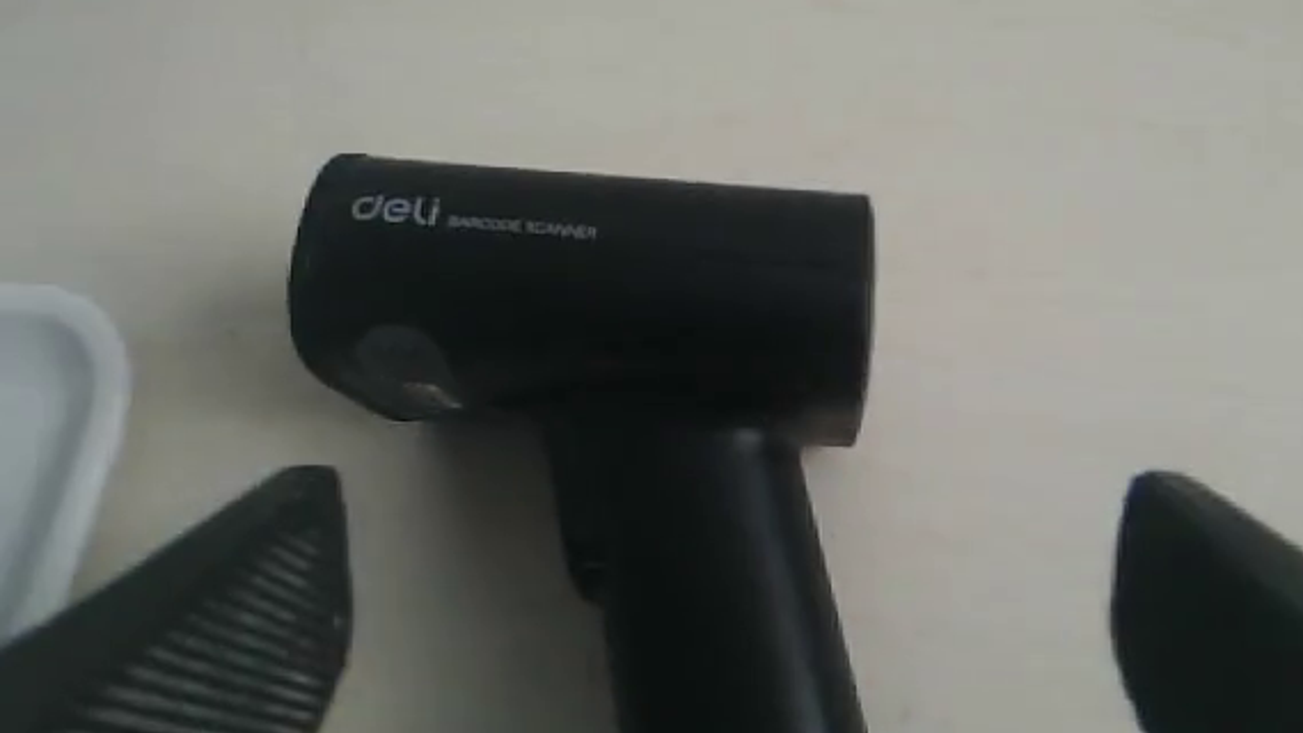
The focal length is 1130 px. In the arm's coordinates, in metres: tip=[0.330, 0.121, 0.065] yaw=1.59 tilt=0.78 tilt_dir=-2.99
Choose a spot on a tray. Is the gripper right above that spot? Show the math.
Tray: at (46, 418)
Where the gripper would land: (777, 608)
Error right in the image ~ -0.159 m
Error up in the image ~ 0.044 m
Image right, in the arm's axes = (cos(yaw), sin(yaw)) = (cos(1.59), sin(1.59)) = (-0.019, 1.000)
Image up, in the arm's axes = (-sin(yaw), cos(yaw)) = (-1.000, -0.019)
Move = error right * image right + error up * image up = -0.159 * (-0.019, 1.000) + 0.044 * (-1.000, -0.019) = (-0.041, -0.160) m
New position = tip + move = (0.330, 0.121) + (-0.041, -0.160) = (0.289, -0.039) m
Length of the move = sqrt((-0.041)**2 + (-0.160)**2) = 0.165 m
Lined up (within 0.02 m)? 0.165 >= 0.02, so no
